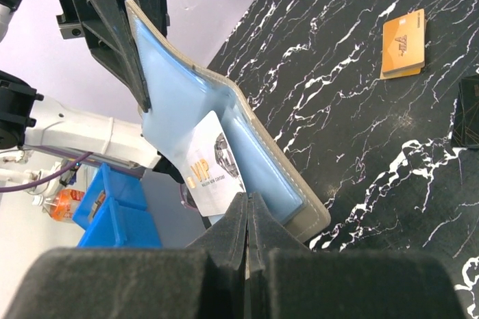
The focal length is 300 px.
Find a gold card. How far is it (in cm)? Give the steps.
Pixel: (403, 29)
Opposite edges: (382, 41), (424, 41)
Size in the image = 424 − 382 = 42 px
Real size ≈ 5.7 cm
Distance from the camera = focal length × real size ÷ size in the image = 300 × 5.7 ÷ 42 = 40.7 cm
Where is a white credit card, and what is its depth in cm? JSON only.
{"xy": [212, 176], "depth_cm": 17.0}
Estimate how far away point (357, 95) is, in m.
0.452
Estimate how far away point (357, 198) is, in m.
0.401
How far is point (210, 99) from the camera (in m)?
0.149
